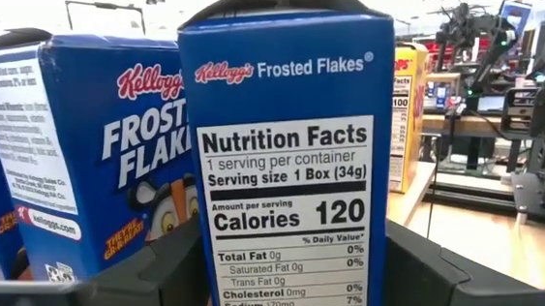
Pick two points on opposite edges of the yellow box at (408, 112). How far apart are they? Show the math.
Real size ≈ 12.3 cm
Edge pixels: (405, 192), (411, 44)
Size in the image = √((411 - 405)² + (192 - 44)²) = 148 px
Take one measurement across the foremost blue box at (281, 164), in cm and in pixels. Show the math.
Real size ≈ 4.0 cm
Edge pixels: (195, 164), (387, 164)
Size in the image = 387 - 195 = 192 px
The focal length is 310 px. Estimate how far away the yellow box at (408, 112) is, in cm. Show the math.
Depth = focal length × real size / size in the image = 310 × 12.3 / 148 = 25.8 cm
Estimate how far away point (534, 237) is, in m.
0.46
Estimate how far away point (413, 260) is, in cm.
7.0
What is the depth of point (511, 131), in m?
0.40
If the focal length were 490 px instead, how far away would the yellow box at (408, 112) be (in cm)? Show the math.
Depth = focal length × real size / size in the image = 490 × 12.3 / 148 = 40.7 cm
